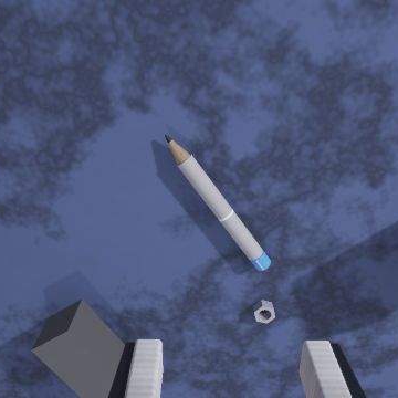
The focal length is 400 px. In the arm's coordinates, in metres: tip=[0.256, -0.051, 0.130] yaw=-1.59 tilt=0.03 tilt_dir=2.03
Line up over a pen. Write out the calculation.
Pen: pixel (219, 206)
Where the gripper would land: (221, 190)
Gap right in the image ≈ -0.001 m
Gap up in the image ≈ -0.006 m
Image right, in the arm's axes = (cos(yaw), sin(yaw)) = (cos(-1.59), sin(-1.59)) = (-0.019, -1.000)
Image up, in the arm's axes = (-sin(yaw), cos(yaw)) = (1.000, -0.019)
Move = gap right × image right + gap up × image up = -0.001 × (-0.019, -1.000) + (-0.006) × (1.000, -0.019) = (-0.006, 0.001) m
Target = tip + move = (0.256, -0.051) + (-0.006, 0.001) = (0.250, -0.050) m
Distance to move = √((-0.006)² + 0.001²) = 0.006 m
Lined up before moving (within 0.02 m)? 0.006 < 0.02, so yes
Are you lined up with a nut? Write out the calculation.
Nut: pixel (266, 315)
Where the gripper would land: (221, 190)
Gap right in the image ≈ 0.034 m
Gap up in the image ≈ -0.089 m
Image right, in the arm's axes = (cos(yaw), sin(yaw)) = (cos(-1.59), sin(-1.59)) = (-0.019, -1.000)
Image up, in the arm's axes = (-sin(yaw), cos(yaw)) = (1.000, -0.019)
Move = gap right × image right + gap up × image up = 0.034 × (-0.019, -1.000) + (-0.089) × (1.000, -0.019) = (-0.090, -0.032) m
Target = tip + move = (0.256, -0.051) + (-0.090, -0.032) = (0.166, -0.083) m
Distance to move = √((-0.090)² + (-0.032)²) = 0.096 m
Lined up (within 0.02 m)? 0.096 ≥ 0.02, so no
